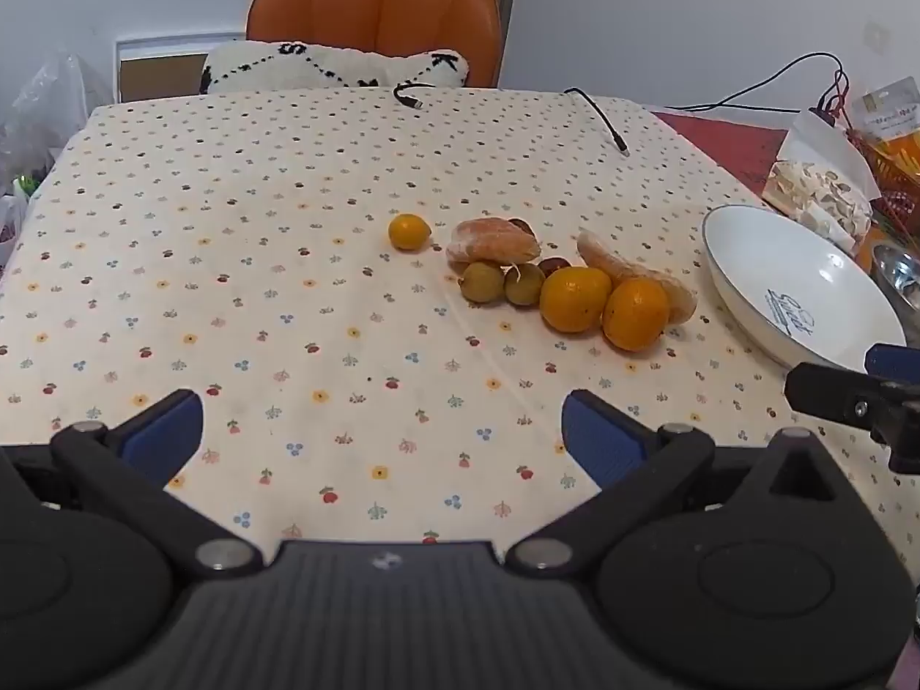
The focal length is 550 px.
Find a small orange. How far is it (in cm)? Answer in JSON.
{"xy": [576, 293], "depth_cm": 29.1}
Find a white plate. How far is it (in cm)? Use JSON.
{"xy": [792, 289], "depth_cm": 36.2}
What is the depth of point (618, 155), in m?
0.541
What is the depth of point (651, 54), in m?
1.207
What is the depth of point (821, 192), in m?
0.451
